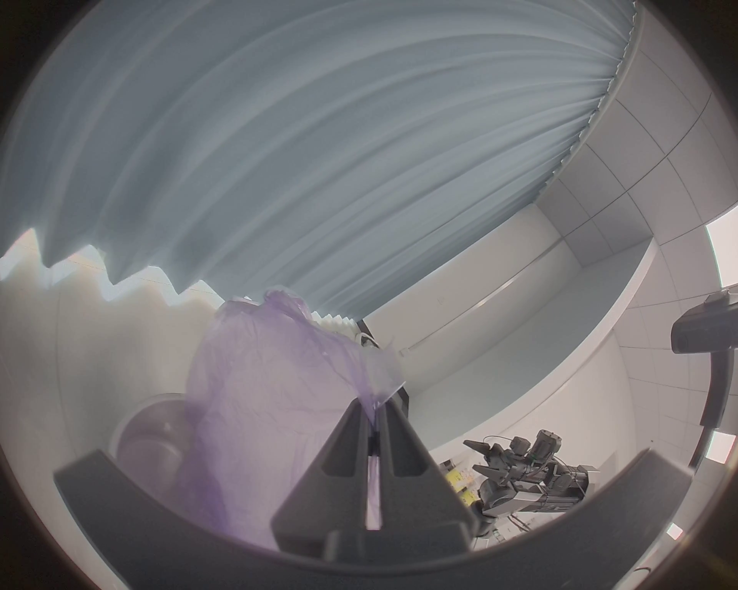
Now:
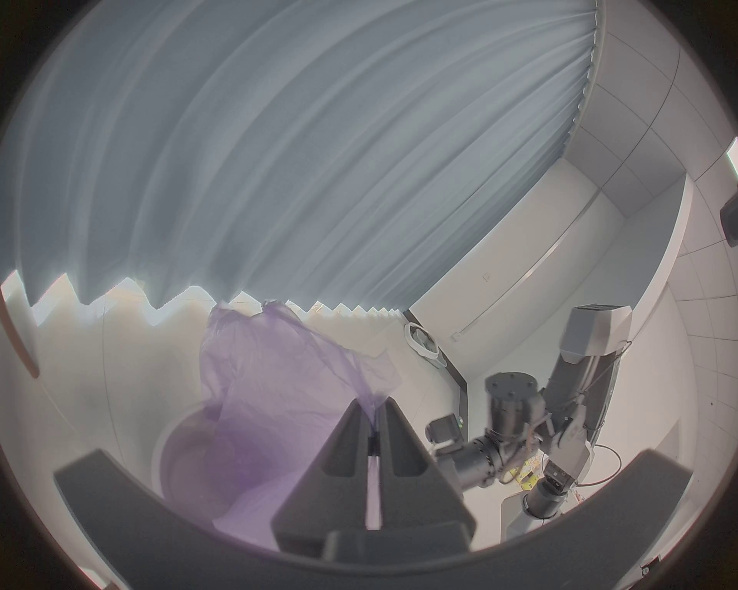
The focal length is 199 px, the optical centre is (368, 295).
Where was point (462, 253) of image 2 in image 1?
[422, 275]
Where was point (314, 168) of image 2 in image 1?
[299, 175]
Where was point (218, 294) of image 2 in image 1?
[176, 279]
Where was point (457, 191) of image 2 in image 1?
[428, 219]
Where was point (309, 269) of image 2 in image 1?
[273, 269]
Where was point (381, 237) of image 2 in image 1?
[348, 249]
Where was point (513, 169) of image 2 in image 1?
[484, 207]
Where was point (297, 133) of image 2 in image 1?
[291, 136]
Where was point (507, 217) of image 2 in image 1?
[470, 248]
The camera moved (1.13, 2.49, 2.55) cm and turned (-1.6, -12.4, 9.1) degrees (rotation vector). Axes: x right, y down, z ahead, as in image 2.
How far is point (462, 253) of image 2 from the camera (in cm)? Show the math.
Match in image 1: (422, 275)
Lens distortion: small
With the camera's turn undone = (422, 275) rotated by (1.6, 12.4, -9.1) degrees = (467, 255)
Disparity in x = 467 - 462 = 5 px, too small to triangulate
Depth by eye ~ 175.2 cm
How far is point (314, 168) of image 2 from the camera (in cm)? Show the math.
Match in image 1: (299, 175)
Lens distortion: too large to triangulate
Depth by eye ~ 41.7 cm
